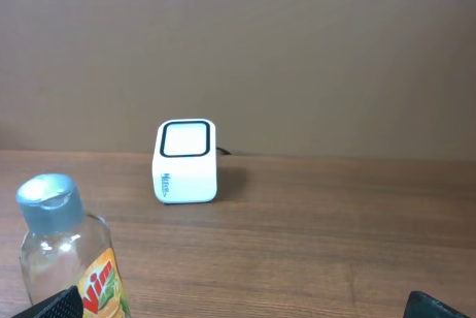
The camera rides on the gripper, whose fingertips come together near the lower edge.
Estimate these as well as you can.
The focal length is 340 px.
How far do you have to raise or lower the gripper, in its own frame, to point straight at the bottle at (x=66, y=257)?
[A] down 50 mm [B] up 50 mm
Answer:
A
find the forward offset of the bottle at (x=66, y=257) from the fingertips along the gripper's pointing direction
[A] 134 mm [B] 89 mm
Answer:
B
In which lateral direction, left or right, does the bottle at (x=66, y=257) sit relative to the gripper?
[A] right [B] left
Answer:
B
